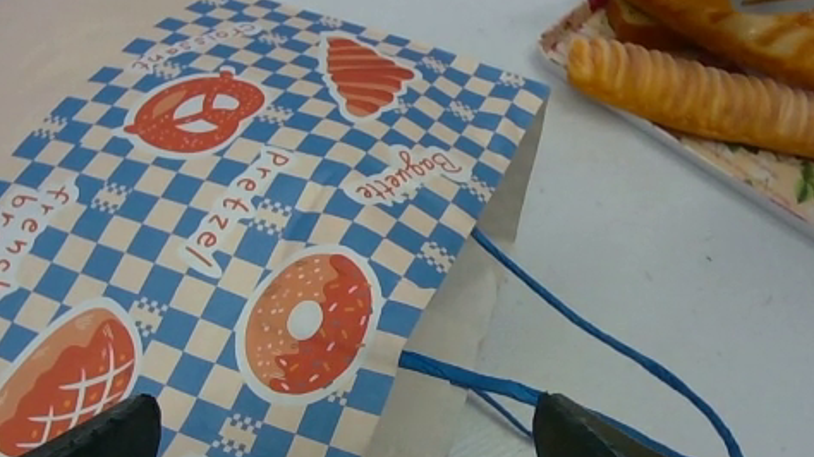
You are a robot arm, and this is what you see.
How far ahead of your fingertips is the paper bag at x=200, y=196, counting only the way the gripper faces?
10cm
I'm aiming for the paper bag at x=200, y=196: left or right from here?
Left
